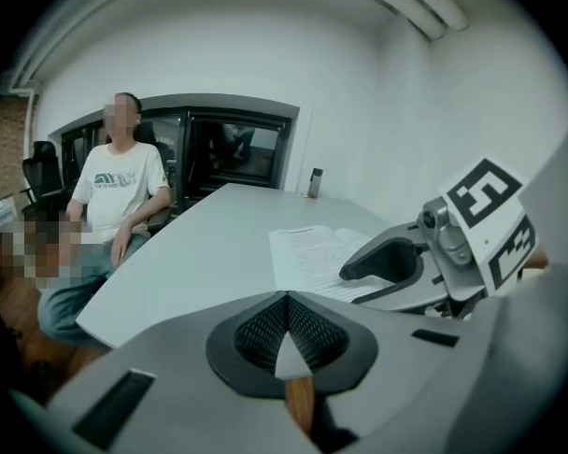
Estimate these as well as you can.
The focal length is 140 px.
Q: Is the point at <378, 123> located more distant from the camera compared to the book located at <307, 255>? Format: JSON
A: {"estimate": true}
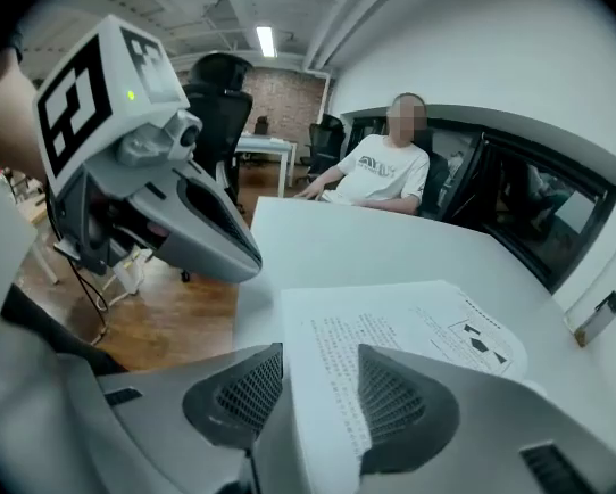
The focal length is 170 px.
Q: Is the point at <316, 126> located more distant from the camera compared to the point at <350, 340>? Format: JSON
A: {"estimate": true}
